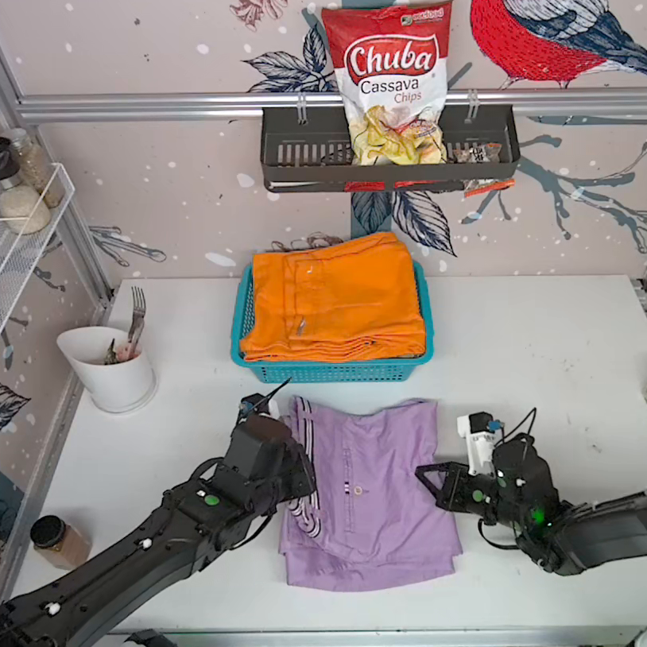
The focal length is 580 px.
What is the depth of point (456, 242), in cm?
121.8
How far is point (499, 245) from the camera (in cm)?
123.1
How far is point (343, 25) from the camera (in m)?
0.805
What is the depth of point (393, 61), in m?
0.816
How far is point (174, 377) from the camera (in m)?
1.093
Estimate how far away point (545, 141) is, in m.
1.059
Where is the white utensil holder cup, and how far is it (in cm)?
(117, 373), 95.8 cm
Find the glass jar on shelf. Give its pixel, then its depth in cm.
(33, 160), 86.5 cm
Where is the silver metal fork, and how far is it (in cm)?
(136, 325), 103.1 cm
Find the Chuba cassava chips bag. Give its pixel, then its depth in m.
(389, 58), 0.814 m
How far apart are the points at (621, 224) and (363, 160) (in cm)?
63.1
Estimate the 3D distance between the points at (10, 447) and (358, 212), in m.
0.756
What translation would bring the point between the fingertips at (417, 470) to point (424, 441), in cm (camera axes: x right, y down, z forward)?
1.2, -4.3, 1.8
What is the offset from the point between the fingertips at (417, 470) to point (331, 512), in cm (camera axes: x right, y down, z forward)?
-13.4, 5.0, -4.9
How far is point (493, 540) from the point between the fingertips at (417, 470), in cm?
15.9
